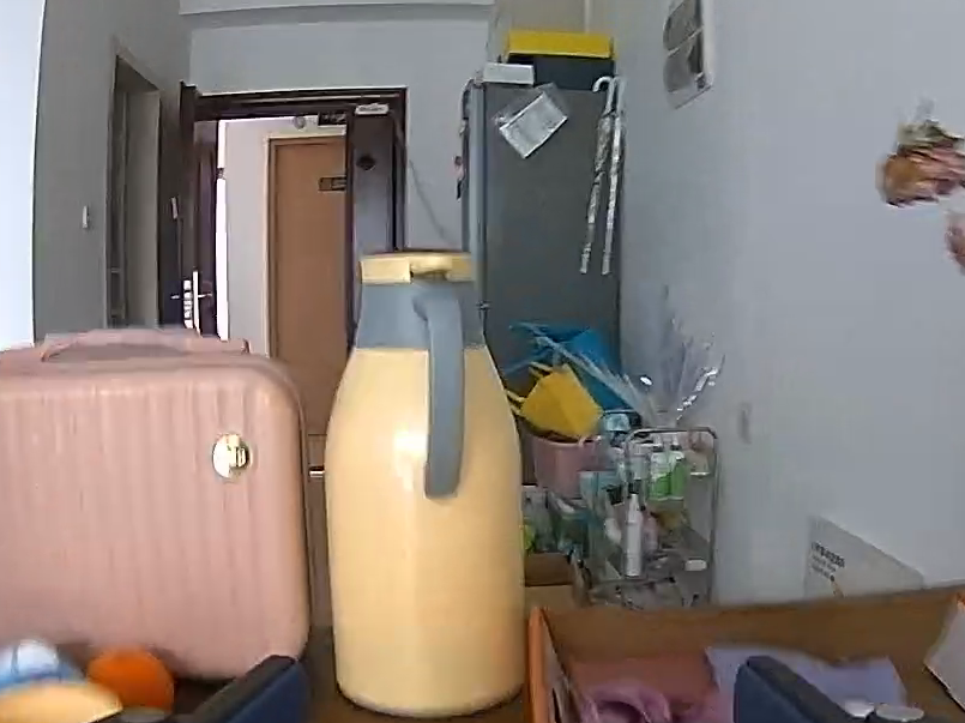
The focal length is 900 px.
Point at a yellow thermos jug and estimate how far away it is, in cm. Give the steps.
Location: (424, 462)
Opposite edges: (414, 254), (430, 715)
Span in pixels = √((430 - 414)² + (715 - 254)²) = 461 px
Real span ≈ 31.2 cm
Distance = focal length × real span / span in pixels = 900 × 31.2 / 461 = 60.9 cm
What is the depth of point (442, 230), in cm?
475.0
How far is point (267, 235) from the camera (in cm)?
497.0
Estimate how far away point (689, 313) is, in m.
2.51
